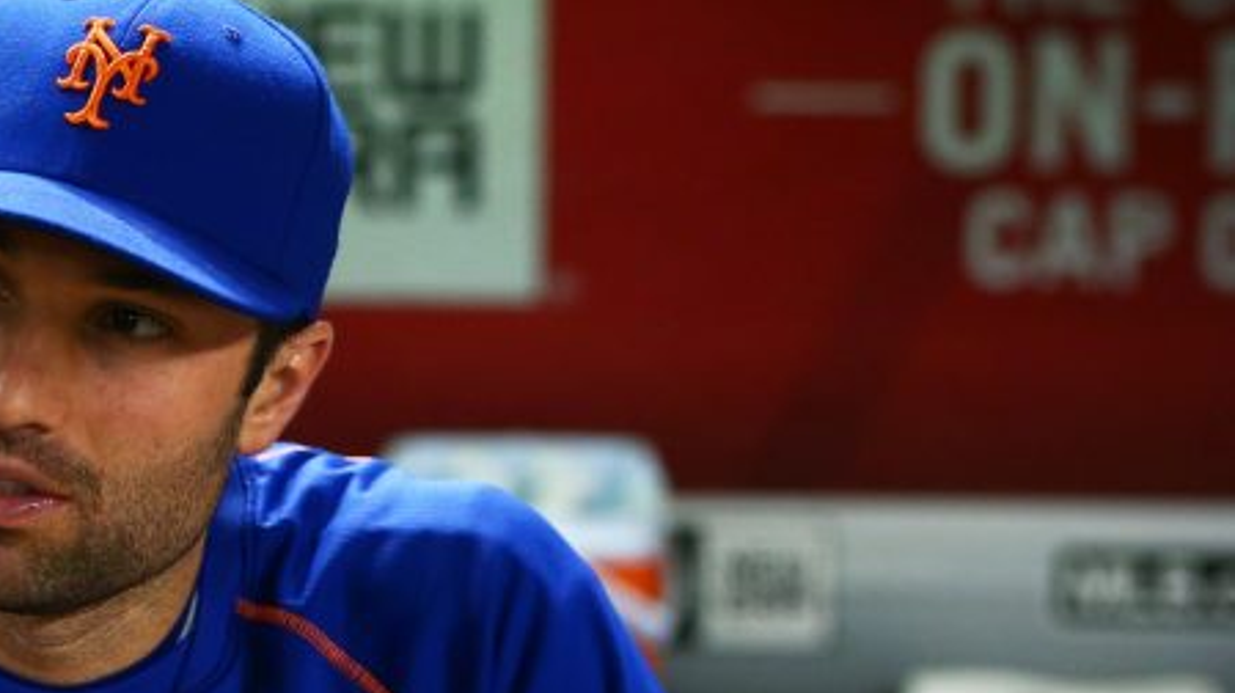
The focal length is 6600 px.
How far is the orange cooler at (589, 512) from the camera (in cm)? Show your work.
Edge pixels: (395, 438), (668, 645)
Actual size ~ 37.6 cm
Size in pixels = sqrt((668 - 395)**2 + (645 - 438)**2) = 343 px
Distance from the camera = focal length * actual size / size in pixels = 6600 * 37.6 / 343 = 723.5 cm
